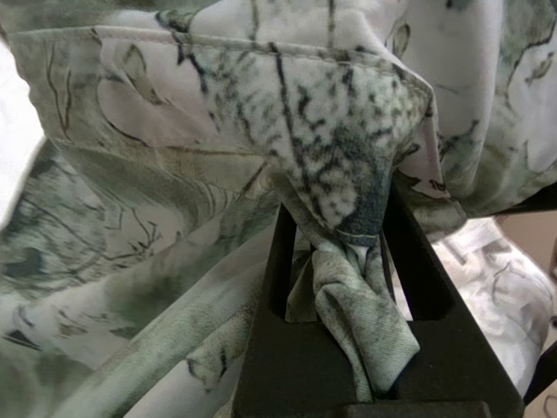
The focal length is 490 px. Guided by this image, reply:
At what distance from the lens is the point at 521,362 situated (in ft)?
3.47

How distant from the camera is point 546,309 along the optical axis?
1381 mm

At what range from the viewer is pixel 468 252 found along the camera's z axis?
4.057 feet

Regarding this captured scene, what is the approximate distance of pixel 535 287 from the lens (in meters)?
1.46

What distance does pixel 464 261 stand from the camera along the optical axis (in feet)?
3.89
